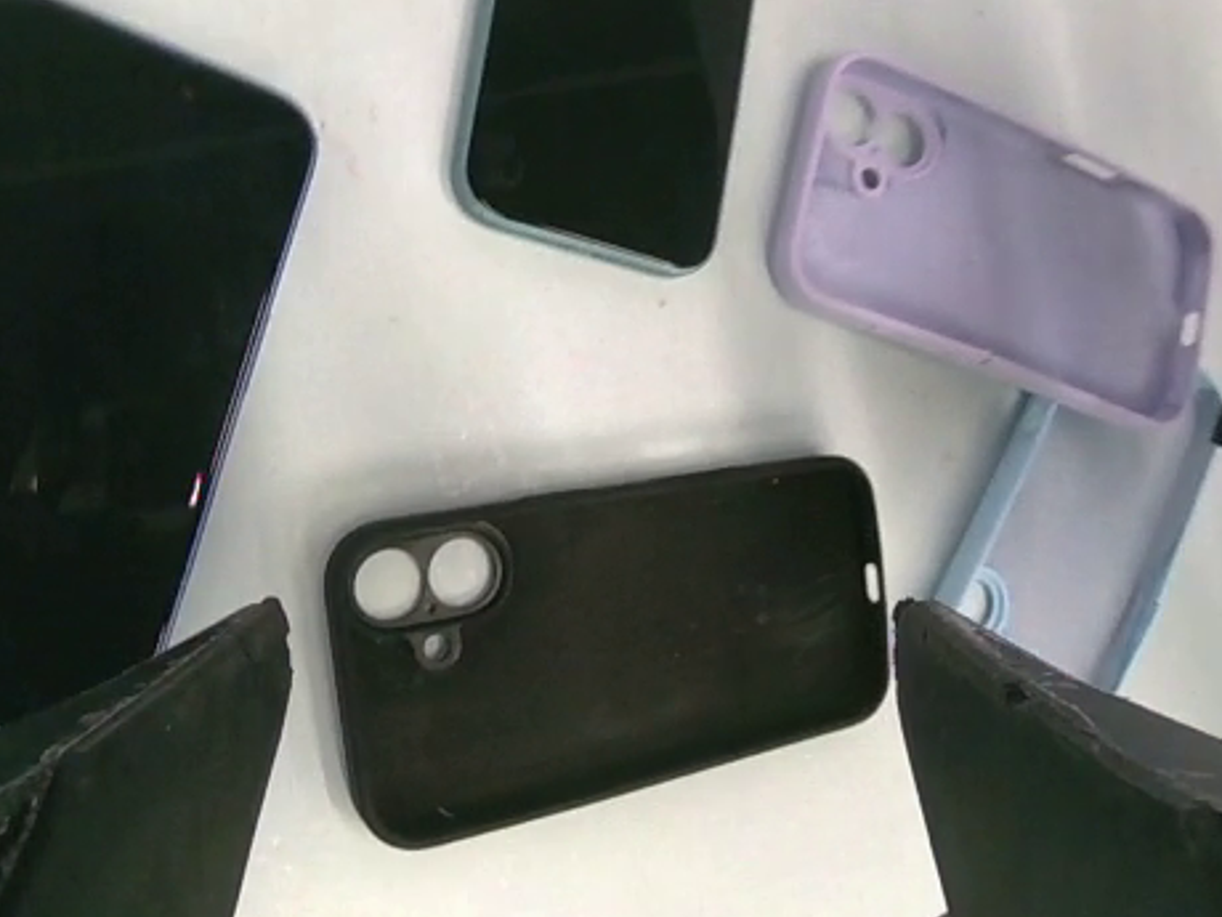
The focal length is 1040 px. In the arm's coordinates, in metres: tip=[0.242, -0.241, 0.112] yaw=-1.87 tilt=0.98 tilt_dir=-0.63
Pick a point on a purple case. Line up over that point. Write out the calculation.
Purple case: pixel (952, 232)
Where the gripper would land: (398, 571)
Error right in the picture ≈ 0.164 m
Error up in the picture ≈ 0.096 m
Picture right, in the arm's axes = (cos(yaw), sin(yaw)) = (cos(-1.87), sin(-1.87)) = (-0.295, -0.956)
Picture up, in the arm's axes = (-sin(yaw), cos(yaw)) = (0.956, -0.295)
Move = error right · picture right + error up · picture up = 0.164 · (-0.295, -0.956) + 0.096 · (0.956, -0.295) = (0.043, -0.185) m
New position = tip + move = (0.242, -0.241) + (0.043, -0.185) = (0.285, -0.426) m
Length of the move = √(0.043² + (-0.185)²) = 0.190 m
Lined up to begin with (within 0.02 m)? 0.190 ≥ 0.02, so no
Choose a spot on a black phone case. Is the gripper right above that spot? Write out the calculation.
Black phone case: pixel (676, 625)
Where the gripper would land: (398, 571)
Error right in the picture ≈ 0.072 m
Error up in the picture ≈ -0.016 m
Picture right, in the arm's axes = (cos(yaw), sin(yaw)) = (cos(-1.87), sin(-1.87)) = (-0.295, -0.956)
Picture up, in the arm's axes = (-sin(yaw), cos(yaw)) = (0.956, -0.295)
Move = error right · picture right + error up · picture up = 0.072 · (-0.295, -0.956) + (-0.016) · (0.956, -0.295) = (-0.037, -0.064) m
New position = tip + move = (0.242, -0.241) + (-0.037, -0.064) = (0.205, -0.305) m
Length of the move = √((-0.037)² + (-0.064)²) = 0.074 m
Lined up (within 0.02 m)? 0.074 ≥ 0.02, so no
